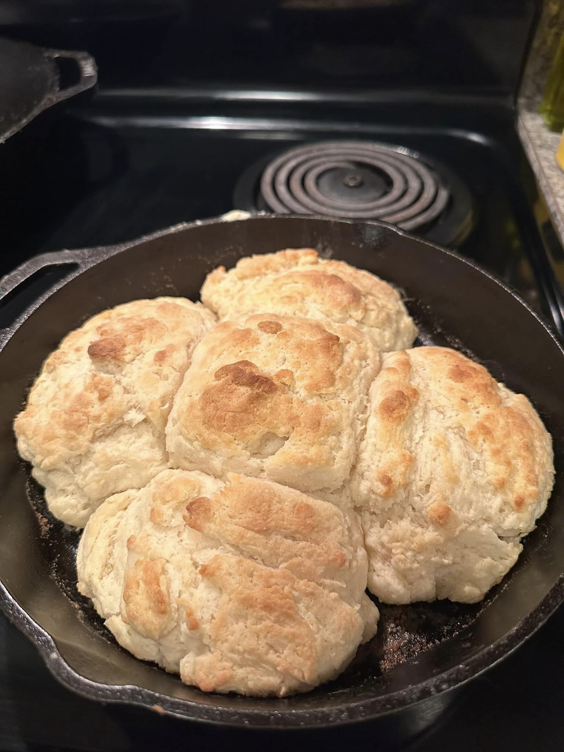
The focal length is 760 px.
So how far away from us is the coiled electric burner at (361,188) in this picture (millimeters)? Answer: 588 millimeters.
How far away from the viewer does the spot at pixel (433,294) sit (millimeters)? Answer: 488 millimeters.
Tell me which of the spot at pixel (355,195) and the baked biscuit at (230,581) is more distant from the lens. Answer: The spot at pixel (355,195).
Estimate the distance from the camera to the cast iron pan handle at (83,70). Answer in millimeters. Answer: 565 millimeters.
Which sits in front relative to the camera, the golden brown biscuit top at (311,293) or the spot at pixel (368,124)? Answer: The golden brown biscuit top at (311,293).
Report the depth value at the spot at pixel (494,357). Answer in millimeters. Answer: 461 millimeters.
